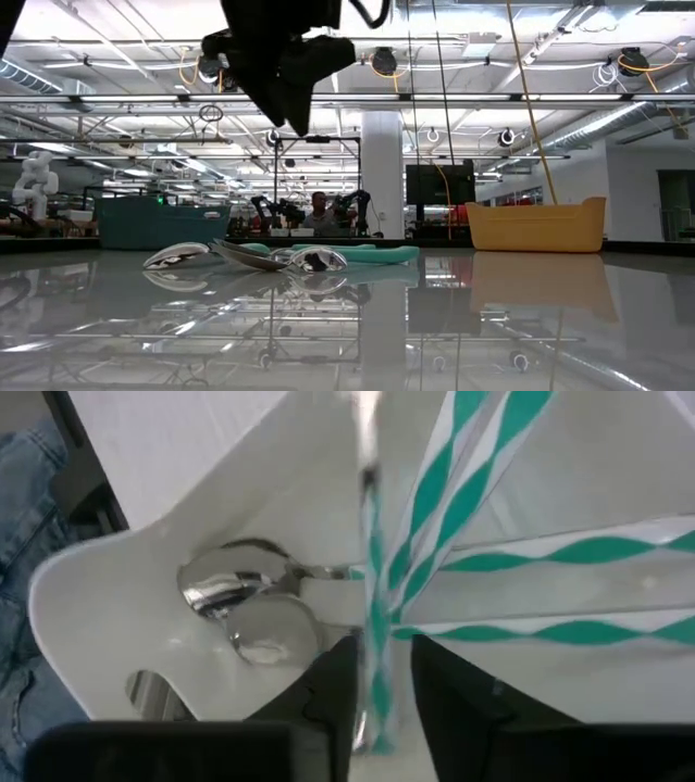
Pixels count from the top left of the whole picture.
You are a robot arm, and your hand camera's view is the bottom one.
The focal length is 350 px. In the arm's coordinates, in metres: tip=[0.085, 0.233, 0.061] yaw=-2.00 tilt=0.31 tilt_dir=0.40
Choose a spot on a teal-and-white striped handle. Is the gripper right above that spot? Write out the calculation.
Teal-and-white striped handle: pixel (374, 626)
Spot straight below the gripper: (395, 620)
Offset right in the picture ≈ -0.007 m
Offset up in the picture ≈ -0.001 m
Picture right, in the arm's axes = (cos(yaw), sin(yaw)) = (cos(-2.00), sin(-2.00)) = (-0.416, -0.909)
Picture up, in the arm's axes = (-sin(yaw), cos(yaw)) = (0.909, -0.416)
Move = offset right * picture right + offset up * picture up = -0.007 * (-0.416, -0.909) + (-0.001) * (0.909, -0.416) = (0.002, 0.007) m
New position = tip + move = (0.085, 0.233) + (0.002, 0.007) = (0.087, 0.240) m
Distance to move = sqrt(0.002^2 + 0.007^2) = 0.007 m
Lined up (within 0.02 m)? 0.007 < 0.02, so yes
